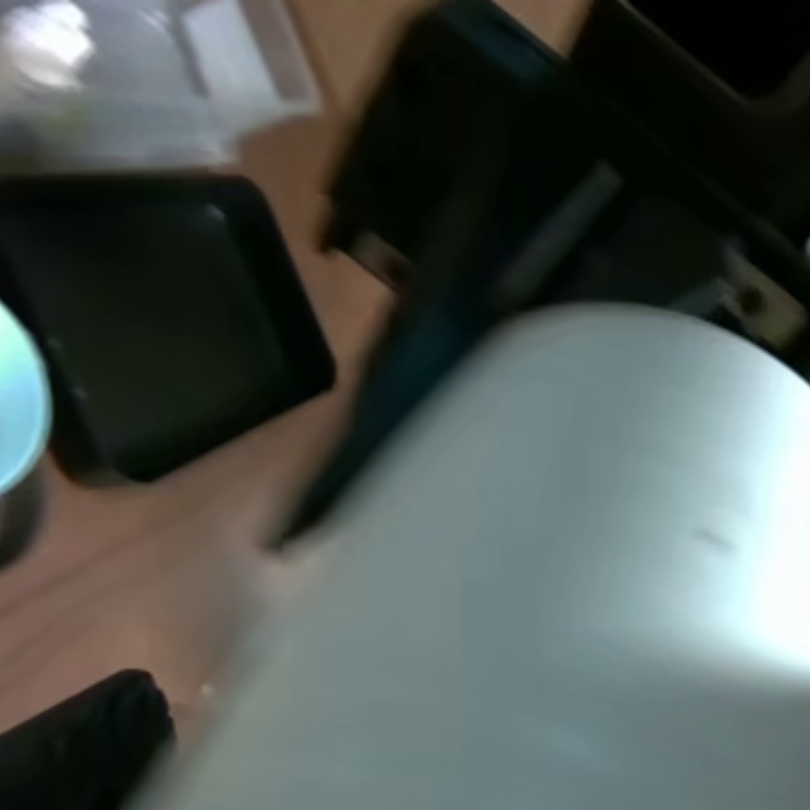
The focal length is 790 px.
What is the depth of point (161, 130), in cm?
55.8
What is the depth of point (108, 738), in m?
0.088
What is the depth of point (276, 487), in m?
0.633
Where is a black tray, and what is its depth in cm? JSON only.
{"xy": [139, 268], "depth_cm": 55.2}
